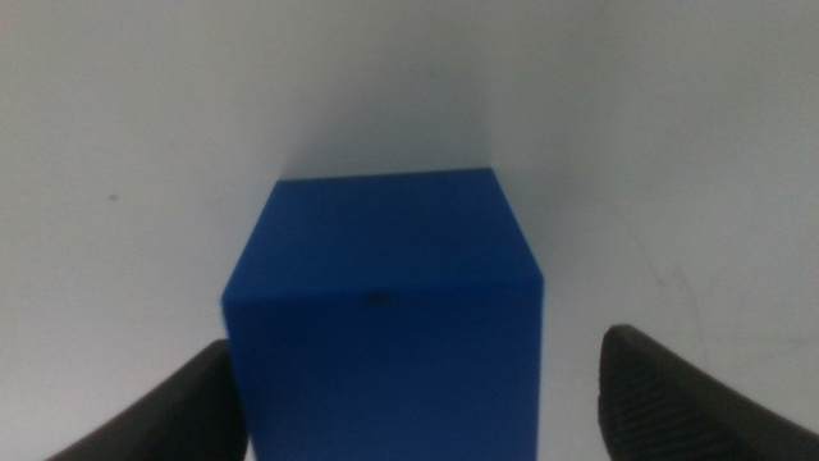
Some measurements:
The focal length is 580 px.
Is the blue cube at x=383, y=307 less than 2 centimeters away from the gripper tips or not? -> Nope
